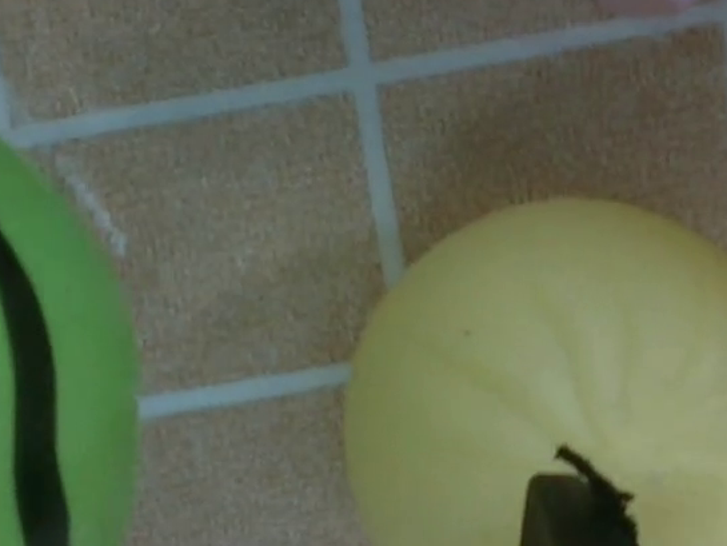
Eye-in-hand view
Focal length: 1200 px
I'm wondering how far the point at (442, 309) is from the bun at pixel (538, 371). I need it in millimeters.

13 millimeters.

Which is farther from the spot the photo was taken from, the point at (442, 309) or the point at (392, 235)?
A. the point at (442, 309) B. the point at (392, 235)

B.

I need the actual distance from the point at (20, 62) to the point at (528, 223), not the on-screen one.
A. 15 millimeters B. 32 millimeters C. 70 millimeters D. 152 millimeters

C.

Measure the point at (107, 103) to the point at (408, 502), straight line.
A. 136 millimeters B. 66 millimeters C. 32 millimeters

B.

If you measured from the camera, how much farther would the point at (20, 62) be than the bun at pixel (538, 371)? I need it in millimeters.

23 millimeters.

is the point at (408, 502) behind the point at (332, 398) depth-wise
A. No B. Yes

A.

